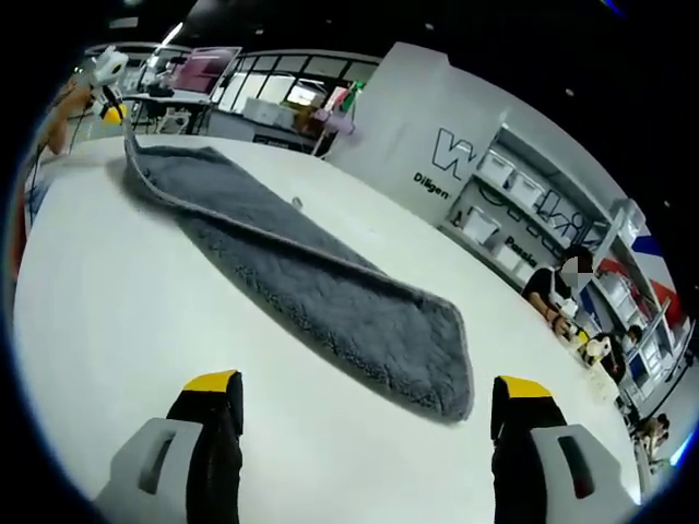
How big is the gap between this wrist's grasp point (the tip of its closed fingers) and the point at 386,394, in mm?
60

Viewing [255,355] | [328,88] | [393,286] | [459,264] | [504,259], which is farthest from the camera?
[328,88]

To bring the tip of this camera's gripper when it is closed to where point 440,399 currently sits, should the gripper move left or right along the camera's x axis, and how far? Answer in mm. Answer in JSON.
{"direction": "right", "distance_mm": 54}

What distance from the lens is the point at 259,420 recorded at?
10.7 centimetres

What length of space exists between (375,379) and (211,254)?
193 mm

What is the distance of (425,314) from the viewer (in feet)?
0.875

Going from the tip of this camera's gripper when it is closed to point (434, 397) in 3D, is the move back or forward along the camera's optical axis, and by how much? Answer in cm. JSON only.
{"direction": "forward", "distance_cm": 3.8}

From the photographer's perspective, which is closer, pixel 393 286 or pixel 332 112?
pixel 393 286

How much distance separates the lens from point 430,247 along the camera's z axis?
62.3 centimetres

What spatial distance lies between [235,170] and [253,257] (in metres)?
0.299

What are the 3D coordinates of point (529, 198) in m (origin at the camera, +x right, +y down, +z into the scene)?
(1.436, -0.648, 1.549)

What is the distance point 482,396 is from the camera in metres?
0.212

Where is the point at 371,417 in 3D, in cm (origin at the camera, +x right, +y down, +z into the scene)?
(0.6, 10.6, 14.5)

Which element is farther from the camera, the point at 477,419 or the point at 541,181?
the point at 541,181

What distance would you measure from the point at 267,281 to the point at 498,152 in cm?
278.0

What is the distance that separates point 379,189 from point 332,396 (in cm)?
279.5

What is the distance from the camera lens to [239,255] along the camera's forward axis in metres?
0.207

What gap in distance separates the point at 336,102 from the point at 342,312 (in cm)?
269.9

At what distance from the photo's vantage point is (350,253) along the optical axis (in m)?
0.329

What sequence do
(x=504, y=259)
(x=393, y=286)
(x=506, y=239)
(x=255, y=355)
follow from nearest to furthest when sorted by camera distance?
1. (x=255, y=355)
2. (x=393, y=286)
3. (x=504, y=259)
4. (x=506, y=239)

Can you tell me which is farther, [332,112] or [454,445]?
[332,112]

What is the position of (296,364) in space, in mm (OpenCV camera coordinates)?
(-49, 67, 155)

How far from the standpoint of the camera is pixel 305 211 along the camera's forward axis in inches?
15.77

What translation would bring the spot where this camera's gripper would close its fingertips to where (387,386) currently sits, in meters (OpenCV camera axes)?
(0.009, 0.040, 0.047)

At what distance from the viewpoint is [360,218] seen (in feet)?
1.700

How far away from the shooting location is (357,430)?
5.18 inches

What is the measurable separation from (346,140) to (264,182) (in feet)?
8.520
